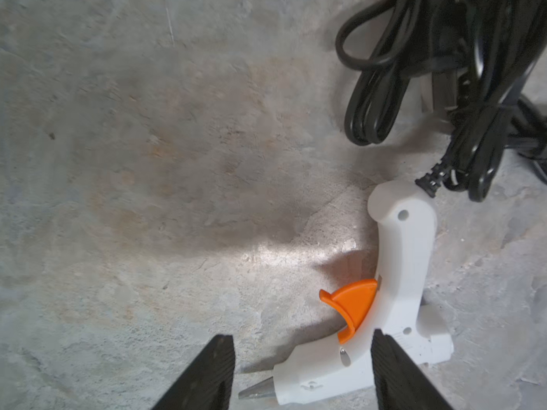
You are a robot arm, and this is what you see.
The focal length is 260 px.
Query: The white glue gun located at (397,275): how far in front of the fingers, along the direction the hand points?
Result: 0.035 m along the approach axis.
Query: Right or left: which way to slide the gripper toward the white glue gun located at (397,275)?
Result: Right!
